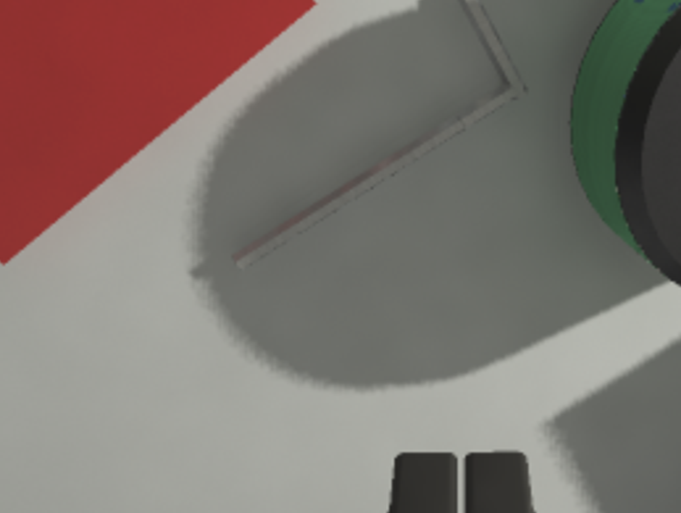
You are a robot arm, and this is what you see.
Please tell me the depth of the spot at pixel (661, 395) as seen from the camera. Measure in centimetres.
Around 28.0 centimeters.

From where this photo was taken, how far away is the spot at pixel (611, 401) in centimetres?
Around 27.7 centimeters.

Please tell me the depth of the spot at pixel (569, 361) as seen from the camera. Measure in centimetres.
Around 27.0 centimeters.

